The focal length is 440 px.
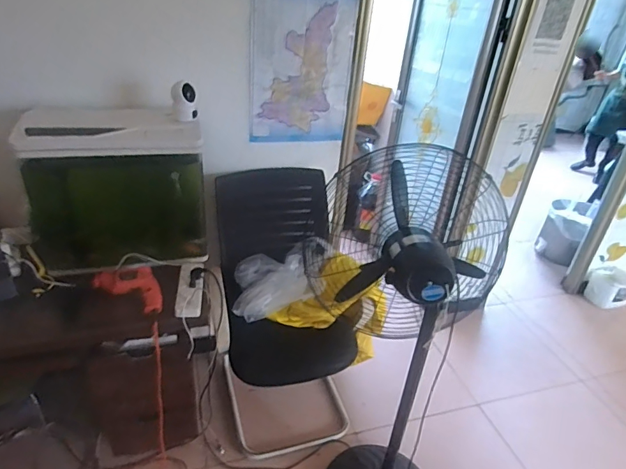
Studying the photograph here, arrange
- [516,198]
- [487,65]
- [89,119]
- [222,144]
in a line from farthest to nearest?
[516,198]
[487,65]
[222,144]
[89,119]

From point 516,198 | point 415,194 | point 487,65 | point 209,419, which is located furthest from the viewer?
point 516,198

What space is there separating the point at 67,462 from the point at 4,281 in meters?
0.829

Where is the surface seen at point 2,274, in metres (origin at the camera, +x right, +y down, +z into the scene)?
(-0.886, 0.114, 1.231)

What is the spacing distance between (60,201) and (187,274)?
42.6 cm

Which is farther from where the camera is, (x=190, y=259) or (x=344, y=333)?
(x=344, y=333)

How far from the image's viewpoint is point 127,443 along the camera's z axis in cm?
158.5

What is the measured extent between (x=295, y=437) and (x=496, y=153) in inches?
61.17

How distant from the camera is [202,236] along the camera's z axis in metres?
1.408

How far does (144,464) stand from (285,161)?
1.212 m

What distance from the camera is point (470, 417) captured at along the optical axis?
2.006 metres

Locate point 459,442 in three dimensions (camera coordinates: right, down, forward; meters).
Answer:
(0.641, 0.915, 1.930)

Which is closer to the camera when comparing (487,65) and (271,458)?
(271,458)

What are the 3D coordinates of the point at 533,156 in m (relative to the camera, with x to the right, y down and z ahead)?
(1.050, -0.373, 2.105)

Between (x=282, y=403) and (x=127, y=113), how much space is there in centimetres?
121.7

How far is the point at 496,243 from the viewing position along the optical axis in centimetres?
234.2

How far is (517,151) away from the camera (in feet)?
6.824

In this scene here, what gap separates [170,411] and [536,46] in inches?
77.86

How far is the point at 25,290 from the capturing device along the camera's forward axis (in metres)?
1.293

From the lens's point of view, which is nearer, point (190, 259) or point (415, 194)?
point (415, 194)

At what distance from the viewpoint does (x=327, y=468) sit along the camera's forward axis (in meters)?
1.630

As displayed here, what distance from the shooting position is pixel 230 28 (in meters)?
1.389

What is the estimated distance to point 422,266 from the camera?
0.930 metres
